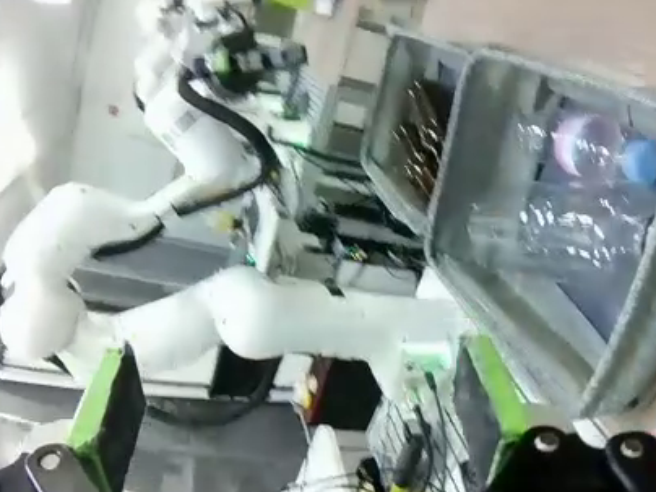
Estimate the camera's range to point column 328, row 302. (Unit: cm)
91.5 centimetres.

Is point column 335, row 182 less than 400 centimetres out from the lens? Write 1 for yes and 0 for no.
1

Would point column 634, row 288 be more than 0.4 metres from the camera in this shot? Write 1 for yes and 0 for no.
0

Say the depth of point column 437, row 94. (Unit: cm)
79.7 centimetres.

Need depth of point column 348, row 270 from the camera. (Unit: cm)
269.3 centimetres.

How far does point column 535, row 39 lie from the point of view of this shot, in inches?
24.0 inches.

